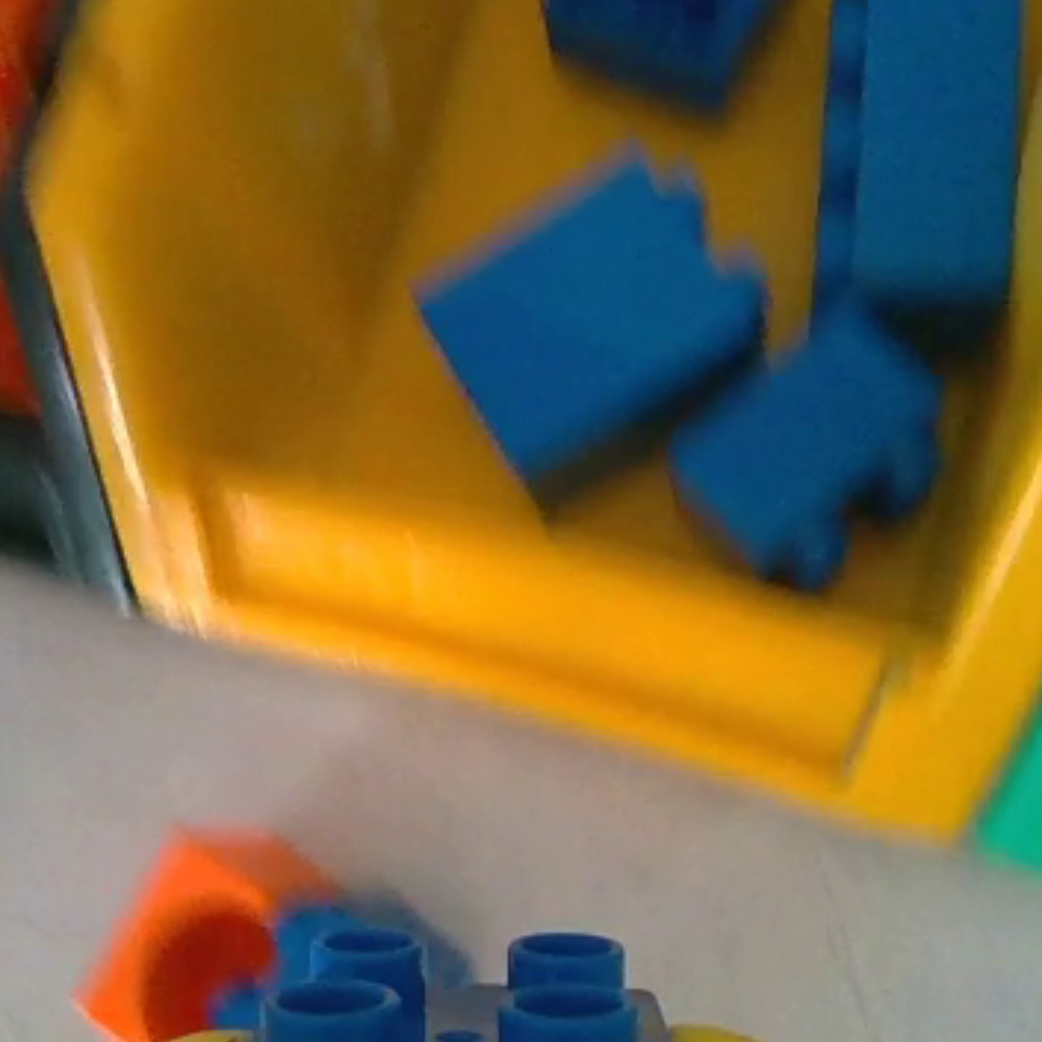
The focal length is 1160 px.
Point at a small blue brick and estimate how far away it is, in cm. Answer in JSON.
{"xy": [668, 22], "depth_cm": 18.3}
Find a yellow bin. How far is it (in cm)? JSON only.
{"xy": [281, 134], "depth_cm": 15.4}
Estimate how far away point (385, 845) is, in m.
0.196
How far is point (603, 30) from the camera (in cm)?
18.5
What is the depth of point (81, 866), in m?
0.212
